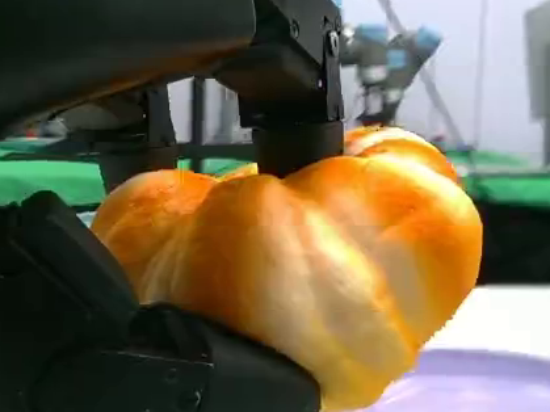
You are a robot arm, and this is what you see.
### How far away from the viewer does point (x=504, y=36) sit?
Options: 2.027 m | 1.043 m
2.027 m

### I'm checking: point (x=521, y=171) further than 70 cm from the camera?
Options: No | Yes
Yes

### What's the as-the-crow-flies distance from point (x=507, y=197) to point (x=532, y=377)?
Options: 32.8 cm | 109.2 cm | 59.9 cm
59.9 cm

